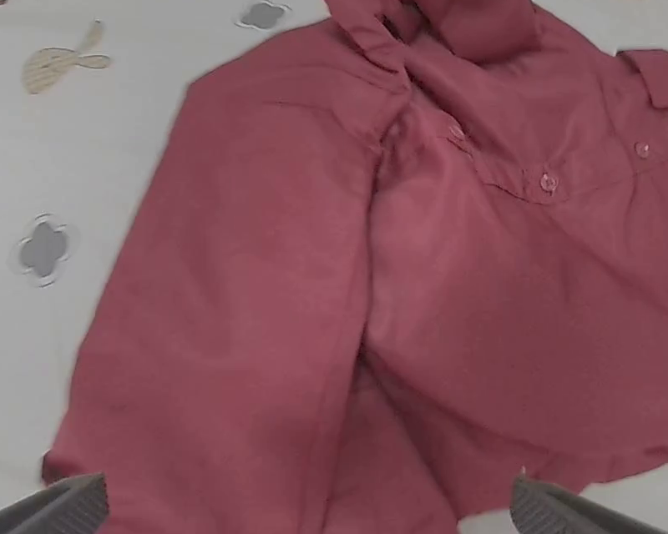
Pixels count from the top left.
**Question:** What's the distance to the surface at 531,220 from the camera position?
**Answer:** 211 mm

**Question:** Compute the depth of the surface at 63,408 in camera coordinates.
**Answer:** 198 mm

**Question:** Find the real distance, not the image one, between the surface at 63,408 and the surface at 139,19.
**Answer:** 318 mm

